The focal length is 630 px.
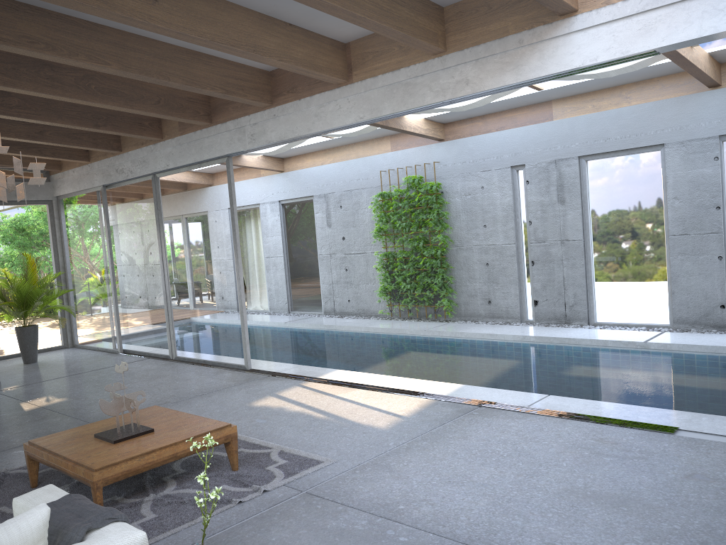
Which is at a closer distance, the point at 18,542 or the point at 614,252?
the point at 18,542

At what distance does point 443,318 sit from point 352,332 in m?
1.61

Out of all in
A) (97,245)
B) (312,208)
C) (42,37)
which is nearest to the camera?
(42,37)

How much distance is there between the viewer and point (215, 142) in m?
7.86

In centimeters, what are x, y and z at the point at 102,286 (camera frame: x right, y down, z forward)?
(-434, 23, 1046)

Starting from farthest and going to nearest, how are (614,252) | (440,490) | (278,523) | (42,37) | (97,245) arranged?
1. (97,245)
2. (614,252)
3. (42,37)
4. (440,490)
5. (278,523)

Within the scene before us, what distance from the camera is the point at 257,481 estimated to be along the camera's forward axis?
14.0 feet

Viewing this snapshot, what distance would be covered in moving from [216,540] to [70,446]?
1447mm

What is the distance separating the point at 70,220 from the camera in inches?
434

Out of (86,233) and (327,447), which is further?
(86,233)

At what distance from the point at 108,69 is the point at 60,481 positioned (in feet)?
11.6

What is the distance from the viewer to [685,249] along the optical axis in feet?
27.2

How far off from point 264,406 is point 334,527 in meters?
2.85

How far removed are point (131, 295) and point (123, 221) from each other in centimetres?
117

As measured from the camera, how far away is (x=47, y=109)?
7.51m

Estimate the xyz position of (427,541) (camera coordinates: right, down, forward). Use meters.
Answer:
(0.34, 1.40, 3.29)

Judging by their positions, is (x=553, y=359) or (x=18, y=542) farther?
(x=553, y=359)

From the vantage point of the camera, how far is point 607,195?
8.97 m

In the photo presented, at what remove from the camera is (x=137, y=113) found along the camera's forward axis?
7.21 meters

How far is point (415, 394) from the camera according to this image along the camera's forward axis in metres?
6.20

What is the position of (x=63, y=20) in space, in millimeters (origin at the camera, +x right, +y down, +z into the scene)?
(-2552, -2142, 5357)

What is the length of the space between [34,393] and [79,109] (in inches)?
139

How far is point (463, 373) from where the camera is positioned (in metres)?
7.22
